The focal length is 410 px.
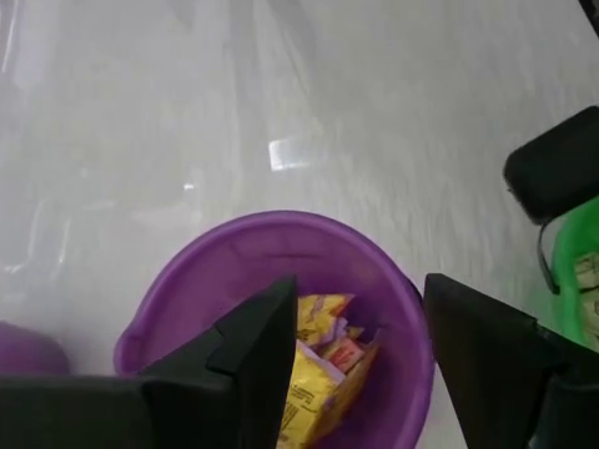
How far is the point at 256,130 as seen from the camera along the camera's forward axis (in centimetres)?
42.8

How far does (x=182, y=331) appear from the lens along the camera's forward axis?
0.26 m

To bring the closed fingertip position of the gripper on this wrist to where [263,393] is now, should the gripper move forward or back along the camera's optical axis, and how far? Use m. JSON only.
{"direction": "back", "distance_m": 0.035}

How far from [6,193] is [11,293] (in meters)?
0.12

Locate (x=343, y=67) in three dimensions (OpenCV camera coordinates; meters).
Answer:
(0.049, -0.170, 0.438)

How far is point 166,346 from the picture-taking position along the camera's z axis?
0.25 m

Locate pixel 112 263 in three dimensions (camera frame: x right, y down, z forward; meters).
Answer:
(-0.180, 0.038, 0.401)

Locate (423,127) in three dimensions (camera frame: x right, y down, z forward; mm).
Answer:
(123, -96, 395)

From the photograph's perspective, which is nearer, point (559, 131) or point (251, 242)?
point (559, 131)

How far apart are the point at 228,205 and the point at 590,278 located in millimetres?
316

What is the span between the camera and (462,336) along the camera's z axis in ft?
0.27

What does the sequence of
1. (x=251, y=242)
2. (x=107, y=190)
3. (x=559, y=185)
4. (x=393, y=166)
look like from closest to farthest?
(x=559, y=185) → (x=251, y=242) → (x=393, y=166) → (x=107, y=190)

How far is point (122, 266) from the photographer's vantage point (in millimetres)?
398

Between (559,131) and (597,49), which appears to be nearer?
(559,131)

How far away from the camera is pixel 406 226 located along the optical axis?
36.3 cm

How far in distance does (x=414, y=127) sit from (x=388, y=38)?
120 mm

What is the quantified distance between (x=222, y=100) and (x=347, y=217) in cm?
19.7

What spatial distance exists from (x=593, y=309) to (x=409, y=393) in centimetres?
18.2

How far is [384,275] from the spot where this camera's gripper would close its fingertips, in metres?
0.11

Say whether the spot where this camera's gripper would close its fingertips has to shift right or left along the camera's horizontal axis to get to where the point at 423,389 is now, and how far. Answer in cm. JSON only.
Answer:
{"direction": "right", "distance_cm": 4.3}

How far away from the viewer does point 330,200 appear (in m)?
0.39

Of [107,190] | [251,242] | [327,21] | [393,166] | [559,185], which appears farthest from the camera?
[327,21]

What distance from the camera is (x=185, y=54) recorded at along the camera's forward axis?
1.585ft

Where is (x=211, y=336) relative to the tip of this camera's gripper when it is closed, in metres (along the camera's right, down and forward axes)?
(-0.033, 0.000, -0.036)

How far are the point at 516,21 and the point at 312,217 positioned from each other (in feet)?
1.18

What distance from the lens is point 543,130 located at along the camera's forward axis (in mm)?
371

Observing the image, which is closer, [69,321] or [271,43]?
[69,321]
